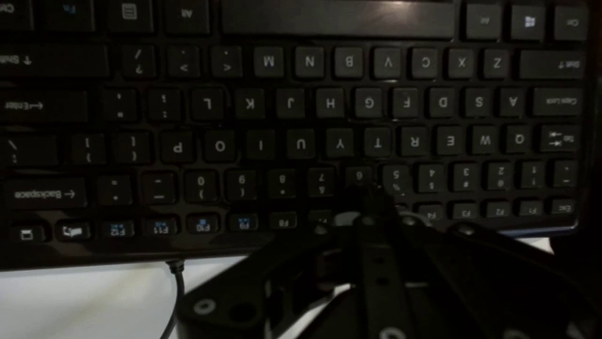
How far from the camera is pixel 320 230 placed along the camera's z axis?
0.120m

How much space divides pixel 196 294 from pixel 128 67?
0.109m

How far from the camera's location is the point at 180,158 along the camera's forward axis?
158 mm

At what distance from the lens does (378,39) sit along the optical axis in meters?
0.164

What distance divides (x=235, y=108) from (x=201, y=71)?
0.022 metres

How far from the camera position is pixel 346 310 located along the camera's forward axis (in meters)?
0.087

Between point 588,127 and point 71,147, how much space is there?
0.255 meters

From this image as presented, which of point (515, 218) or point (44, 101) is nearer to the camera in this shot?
point (44, 101)

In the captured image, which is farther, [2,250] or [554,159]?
[554,159]

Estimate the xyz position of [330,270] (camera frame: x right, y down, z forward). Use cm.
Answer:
(1.0, 3.6, 12.4)

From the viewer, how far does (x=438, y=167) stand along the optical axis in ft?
0.571

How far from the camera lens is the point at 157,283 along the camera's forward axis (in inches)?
7.59

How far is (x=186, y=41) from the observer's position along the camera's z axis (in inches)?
6.04

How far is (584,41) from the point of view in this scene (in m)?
0.177

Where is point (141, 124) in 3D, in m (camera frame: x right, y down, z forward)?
(-0.073, -0.021, 0.155)

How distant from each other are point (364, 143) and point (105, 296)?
0.163 meters

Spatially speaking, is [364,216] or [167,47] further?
[167,47]

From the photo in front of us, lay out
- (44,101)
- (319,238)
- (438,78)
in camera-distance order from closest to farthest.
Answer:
(319,238), (44,101), (438,78)

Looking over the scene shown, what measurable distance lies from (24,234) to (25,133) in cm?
4.5

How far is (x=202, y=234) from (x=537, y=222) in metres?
0.176

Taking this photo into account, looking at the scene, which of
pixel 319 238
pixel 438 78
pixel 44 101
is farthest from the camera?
pixel 438 78

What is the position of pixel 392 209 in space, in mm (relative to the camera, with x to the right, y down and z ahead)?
(36, 16, 139)

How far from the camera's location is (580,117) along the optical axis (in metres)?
0.183
